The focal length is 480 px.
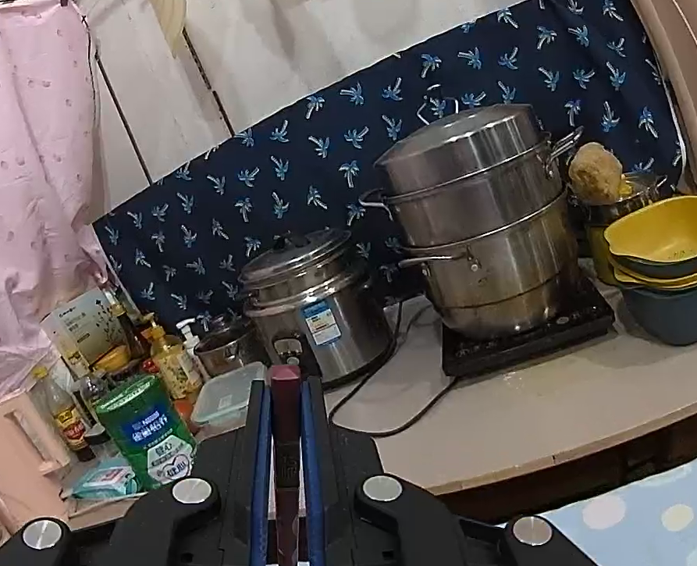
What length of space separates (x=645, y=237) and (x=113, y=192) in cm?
131.9

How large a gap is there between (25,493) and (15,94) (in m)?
0.932

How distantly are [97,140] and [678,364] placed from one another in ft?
4.708

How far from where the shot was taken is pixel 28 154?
3.147 feet

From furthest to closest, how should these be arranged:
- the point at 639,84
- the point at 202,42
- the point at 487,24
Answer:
the point at 202,42, the point at 487,24, the point at 639,84

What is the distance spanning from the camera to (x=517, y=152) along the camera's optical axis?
24.81 inches

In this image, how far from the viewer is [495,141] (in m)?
0.623

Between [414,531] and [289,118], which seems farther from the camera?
[289,118]

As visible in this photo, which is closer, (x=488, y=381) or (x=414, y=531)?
(x=414, y=531)

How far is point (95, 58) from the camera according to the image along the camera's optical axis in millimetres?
1146

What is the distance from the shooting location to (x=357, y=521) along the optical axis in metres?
0.072

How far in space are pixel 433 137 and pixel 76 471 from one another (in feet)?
3.185

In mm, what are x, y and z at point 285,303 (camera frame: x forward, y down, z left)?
(851, 36, 111)

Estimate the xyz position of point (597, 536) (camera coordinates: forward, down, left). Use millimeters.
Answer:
(394, 253, -260)

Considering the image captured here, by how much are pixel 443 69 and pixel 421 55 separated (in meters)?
0.055

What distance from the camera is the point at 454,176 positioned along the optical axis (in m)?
0.645

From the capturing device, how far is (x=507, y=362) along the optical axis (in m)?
0.729

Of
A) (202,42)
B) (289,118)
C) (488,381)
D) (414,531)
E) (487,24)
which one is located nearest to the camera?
(414,531)

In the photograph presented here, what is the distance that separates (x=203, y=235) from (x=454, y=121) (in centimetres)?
72.9

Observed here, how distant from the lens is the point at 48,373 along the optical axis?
95.1 cm

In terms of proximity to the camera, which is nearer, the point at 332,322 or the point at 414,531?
the point at 414,531

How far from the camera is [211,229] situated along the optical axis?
3.772 feet

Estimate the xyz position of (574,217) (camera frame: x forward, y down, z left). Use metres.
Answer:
(0.834, -0.120, -0.428)
